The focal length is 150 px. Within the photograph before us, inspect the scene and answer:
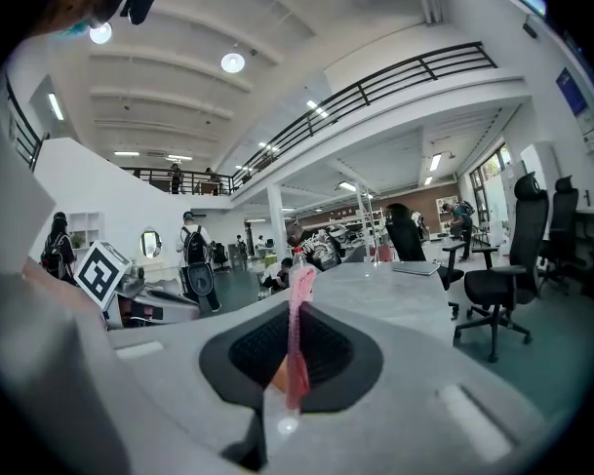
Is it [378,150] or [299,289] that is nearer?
[299,289]

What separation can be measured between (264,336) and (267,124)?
14.816 feet

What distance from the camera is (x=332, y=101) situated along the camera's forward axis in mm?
2297

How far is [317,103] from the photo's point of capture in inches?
102.91

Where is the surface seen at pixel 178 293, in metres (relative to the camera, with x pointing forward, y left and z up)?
(2.383, 2.319, -1.128)

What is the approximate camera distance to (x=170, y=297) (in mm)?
197

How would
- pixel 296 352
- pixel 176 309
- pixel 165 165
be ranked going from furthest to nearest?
pixel 165 165 → pixel 176 309 → pixel 296 352

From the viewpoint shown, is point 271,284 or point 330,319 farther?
point 271,284

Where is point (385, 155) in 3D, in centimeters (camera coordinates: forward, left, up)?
(283.6, -206.9, 188.0)

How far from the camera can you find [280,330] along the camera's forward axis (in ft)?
0.29

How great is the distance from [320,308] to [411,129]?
3.34 m

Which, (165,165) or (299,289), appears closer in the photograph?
(299,289)

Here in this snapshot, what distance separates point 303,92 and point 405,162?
3081 millimetres

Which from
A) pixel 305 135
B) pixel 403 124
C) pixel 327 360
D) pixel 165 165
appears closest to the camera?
pixel 327 360

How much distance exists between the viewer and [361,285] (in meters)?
0.65

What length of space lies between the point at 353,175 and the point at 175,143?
5820 mm

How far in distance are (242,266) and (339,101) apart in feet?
17.51

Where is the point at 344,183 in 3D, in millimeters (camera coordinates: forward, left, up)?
(3852, -1336, 1489)

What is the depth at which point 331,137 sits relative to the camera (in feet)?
7.39

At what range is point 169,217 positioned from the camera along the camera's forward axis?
8.519ft

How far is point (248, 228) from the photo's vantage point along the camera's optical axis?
5066 millimetres

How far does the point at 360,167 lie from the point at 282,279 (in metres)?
3.33

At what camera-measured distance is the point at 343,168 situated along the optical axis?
129.42 inches
